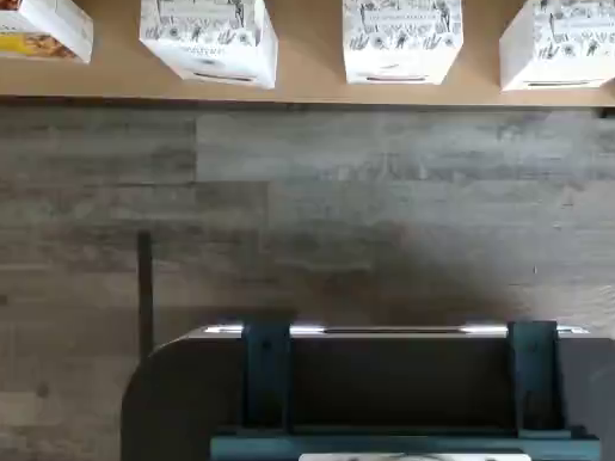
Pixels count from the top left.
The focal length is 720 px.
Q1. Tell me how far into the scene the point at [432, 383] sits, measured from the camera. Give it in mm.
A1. 632 mm

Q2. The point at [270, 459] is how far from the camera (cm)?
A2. 59.8 cm

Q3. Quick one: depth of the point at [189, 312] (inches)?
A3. 39.3 in

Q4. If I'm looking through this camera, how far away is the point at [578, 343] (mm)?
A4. 637 mm

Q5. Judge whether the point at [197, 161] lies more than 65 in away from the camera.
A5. Nope

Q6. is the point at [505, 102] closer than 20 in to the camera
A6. Nope

